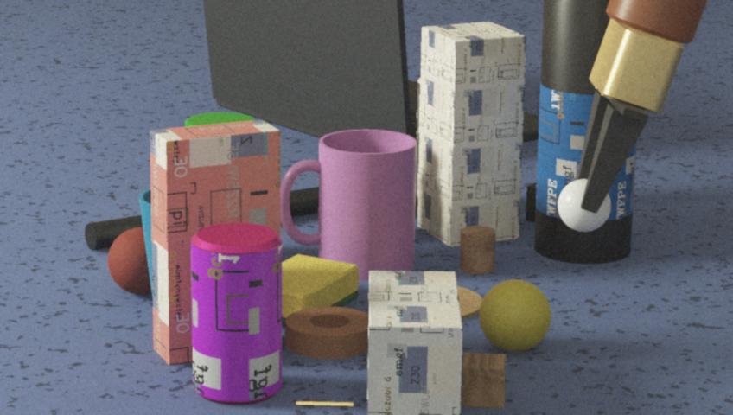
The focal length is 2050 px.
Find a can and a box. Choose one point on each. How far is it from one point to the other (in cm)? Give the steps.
Can: pixel (237, 313), depth ≈ 147.4 cm
Box: pixel (414, 343), depth ≈ 144.0 cm
Offset in the image plane ≈ 12.8 cm
Depth offset = 147.4 - 144.0 = 3.4 cm
Distance = sqrt(offset in the image plane^2 + depth offset^2) = sqrt(12.8^2 + 3.4^2) = 13.2 cm
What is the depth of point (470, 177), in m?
1.861
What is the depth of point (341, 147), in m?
1.820
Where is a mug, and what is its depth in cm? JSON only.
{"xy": [361, 200], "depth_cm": 175.7}
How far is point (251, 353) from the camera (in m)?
1.485
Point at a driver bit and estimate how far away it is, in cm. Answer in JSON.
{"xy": [324, 404], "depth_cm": 149.6}
